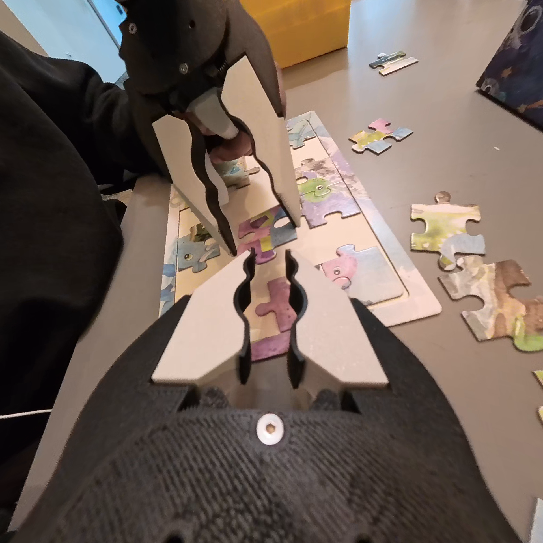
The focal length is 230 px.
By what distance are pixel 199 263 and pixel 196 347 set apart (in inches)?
6.57

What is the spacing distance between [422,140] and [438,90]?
92 millimetres

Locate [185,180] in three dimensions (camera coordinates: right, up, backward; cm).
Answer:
(-5.9, 6.2, -15.5)

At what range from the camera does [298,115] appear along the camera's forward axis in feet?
1.039

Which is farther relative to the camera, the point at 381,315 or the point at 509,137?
the point at 509,137

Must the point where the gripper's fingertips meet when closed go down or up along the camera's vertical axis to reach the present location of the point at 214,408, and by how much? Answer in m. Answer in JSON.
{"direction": "down", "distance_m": 0.048}

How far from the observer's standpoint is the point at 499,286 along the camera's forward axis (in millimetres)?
147

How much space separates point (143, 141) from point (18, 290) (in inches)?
6.74

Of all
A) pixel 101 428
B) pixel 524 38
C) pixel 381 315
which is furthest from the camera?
pixel 524 38

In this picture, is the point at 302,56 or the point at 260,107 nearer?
the point at 260,107

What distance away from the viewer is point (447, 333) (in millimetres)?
143

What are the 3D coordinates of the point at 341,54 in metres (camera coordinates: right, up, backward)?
(0.115, 0.355, -0.373)

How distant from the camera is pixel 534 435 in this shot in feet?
0.364

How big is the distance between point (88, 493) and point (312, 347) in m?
0.058

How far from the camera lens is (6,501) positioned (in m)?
0.208

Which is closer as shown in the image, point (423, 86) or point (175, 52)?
point (175, 52)

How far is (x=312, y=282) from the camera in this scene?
10.2cm

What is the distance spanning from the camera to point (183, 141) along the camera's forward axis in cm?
15.0

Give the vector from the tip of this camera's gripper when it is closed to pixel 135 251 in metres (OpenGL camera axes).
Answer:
(-0.159, 0.009, -0.114)

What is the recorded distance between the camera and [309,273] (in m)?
0.108

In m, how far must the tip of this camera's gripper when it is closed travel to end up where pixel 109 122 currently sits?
0.326

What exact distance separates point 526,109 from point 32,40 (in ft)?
13.214

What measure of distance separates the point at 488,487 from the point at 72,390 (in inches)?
11.33

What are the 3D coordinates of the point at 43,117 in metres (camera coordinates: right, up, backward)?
(-0.241, 0.162, -0.241)

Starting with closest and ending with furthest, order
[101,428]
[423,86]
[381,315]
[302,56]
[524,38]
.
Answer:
[101,428], [381,315], [524,38], [423,86], [302,56]

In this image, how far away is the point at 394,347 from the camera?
0.238 feet

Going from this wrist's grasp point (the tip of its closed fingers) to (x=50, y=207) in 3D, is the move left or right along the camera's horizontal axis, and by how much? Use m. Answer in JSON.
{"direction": "left", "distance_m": 0.225}
